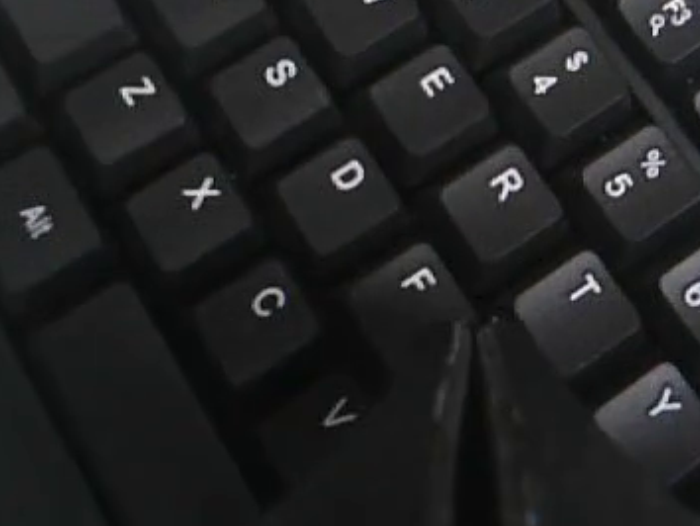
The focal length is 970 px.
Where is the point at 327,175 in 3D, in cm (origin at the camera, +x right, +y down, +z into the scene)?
(-0.3, -1.3, 14.3)

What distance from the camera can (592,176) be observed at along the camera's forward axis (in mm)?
139

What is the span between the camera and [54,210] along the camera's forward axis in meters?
0.147

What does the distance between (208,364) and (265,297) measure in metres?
0.012

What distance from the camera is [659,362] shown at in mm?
136

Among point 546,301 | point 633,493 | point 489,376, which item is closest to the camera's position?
point 633,493

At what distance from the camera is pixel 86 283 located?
0.146 m

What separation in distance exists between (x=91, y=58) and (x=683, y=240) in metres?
0.093

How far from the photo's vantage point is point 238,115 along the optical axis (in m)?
0.146

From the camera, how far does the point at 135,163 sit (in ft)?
0.485

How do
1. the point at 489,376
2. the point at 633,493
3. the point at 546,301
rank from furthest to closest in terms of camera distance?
the point at 546,301, the point at 489,376, the point at 633,493

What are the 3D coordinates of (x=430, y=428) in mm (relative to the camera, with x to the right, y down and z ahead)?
(7, 15, 89)

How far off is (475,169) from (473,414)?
0.050m

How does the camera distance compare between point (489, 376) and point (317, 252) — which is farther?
point (317, 252)

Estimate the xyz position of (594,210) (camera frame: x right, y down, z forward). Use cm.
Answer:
(3.6, -0.7, 13.9)

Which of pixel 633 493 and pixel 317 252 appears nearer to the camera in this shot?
pixel 633 493

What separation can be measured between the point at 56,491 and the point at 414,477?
7.8 cm

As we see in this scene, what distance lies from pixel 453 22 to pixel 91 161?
0.058 m

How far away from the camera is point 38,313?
14.7cm

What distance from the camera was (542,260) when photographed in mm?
140

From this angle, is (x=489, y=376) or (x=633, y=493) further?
(x=489, y=376)

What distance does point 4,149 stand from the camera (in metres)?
0.151

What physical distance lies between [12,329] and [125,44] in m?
0.045
